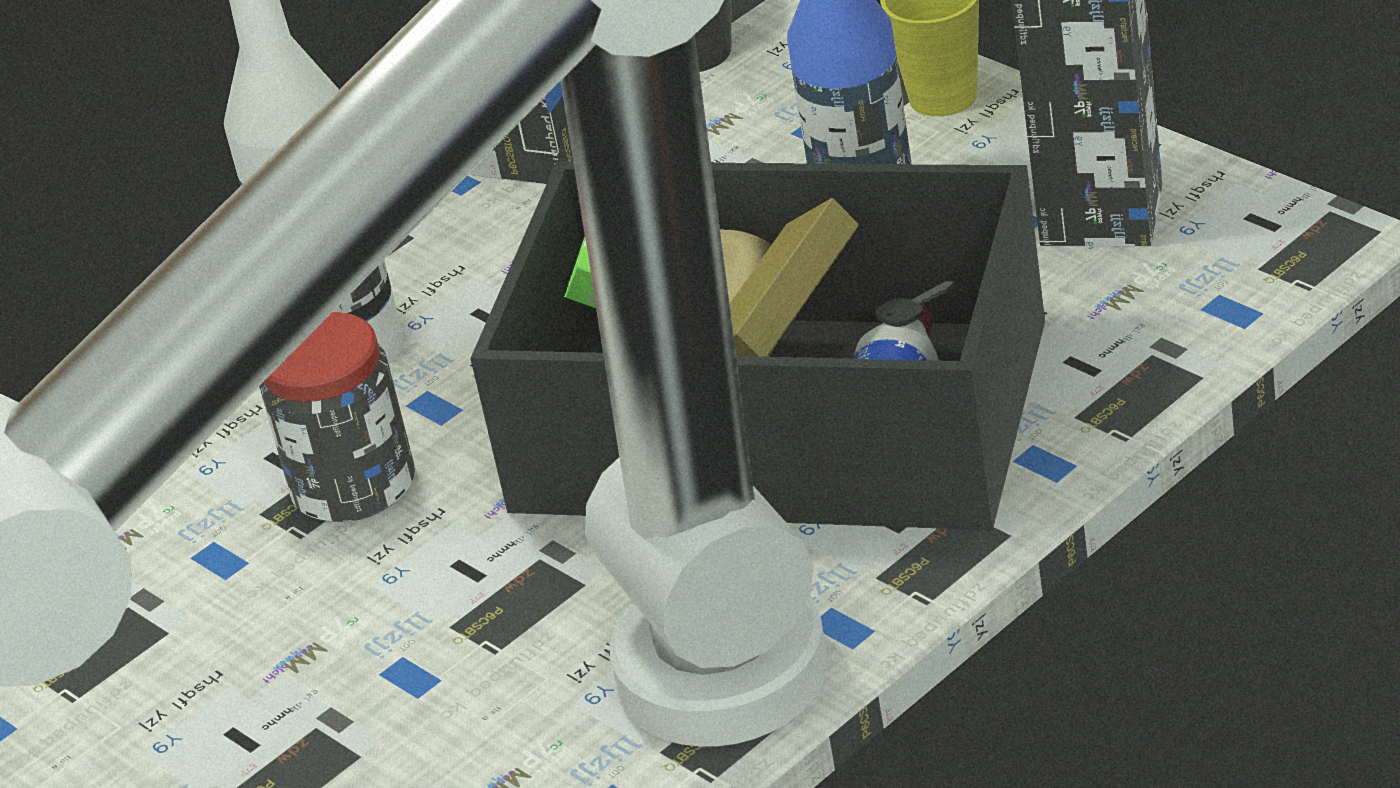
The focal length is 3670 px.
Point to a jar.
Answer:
[339,423]

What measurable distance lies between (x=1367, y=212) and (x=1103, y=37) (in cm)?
22.3

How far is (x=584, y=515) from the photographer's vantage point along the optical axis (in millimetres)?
2219

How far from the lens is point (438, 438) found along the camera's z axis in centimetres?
230.1

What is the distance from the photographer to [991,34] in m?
3.823

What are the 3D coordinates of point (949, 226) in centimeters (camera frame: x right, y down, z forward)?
(15.4, -10.3, 226.0)

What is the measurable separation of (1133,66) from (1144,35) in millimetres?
50

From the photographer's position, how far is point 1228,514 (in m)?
3.174

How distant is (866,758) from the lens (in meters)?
3.005

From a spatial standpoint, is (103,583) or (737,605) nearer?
(103,583)

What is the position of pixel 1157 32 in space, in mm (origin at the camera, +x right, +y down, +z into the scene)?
(471, -372, 3779)

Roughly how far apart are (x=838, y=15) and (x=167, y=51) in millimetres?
1884

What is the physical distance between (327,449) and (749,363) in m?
0.273

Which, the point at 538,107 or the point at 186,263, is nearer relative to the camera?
the point at 186,263

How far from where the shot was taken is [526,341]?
223.4 cm

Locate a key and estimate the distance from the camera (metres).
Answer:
(908,308), 2.239 metres

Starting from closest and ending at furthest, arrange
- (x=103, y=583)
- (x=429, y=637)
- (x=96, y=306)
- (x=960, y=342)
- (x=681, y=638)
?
(x=103, y=583) → (x=681, y=638) → (x=429, y=637) → (x=960, y=342) → (x=96, y=306)

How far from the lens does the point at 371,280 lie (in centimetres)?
233.2

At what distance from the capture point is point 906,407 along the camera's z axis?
2107 mm
